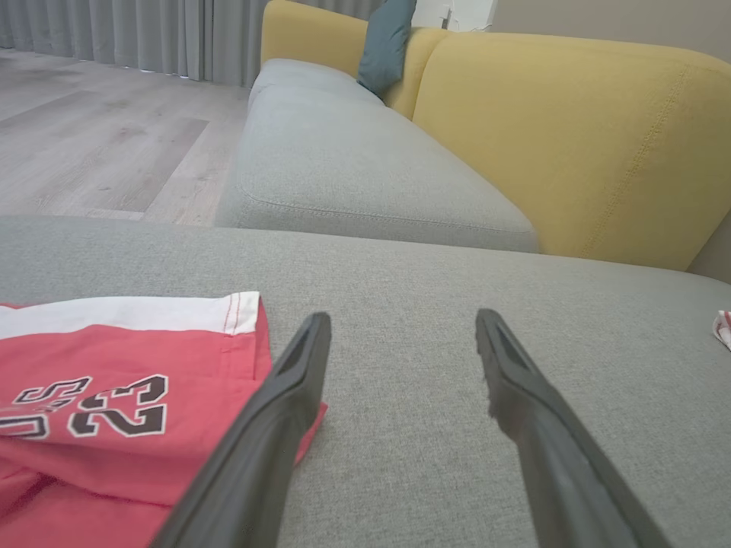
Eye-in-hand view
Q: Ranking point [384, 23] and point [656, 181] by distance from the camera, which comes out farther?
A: point [384, 23]
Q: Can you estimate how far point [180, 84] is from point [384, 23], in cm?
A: 188.8 centimetres
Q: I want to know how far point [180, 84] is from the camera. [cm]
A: 291.1 centimetres
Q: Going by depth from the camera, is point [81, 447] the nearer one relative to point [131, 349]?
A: yep
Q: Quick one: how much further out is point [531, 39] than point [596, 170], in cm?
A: 28.1 centimetres
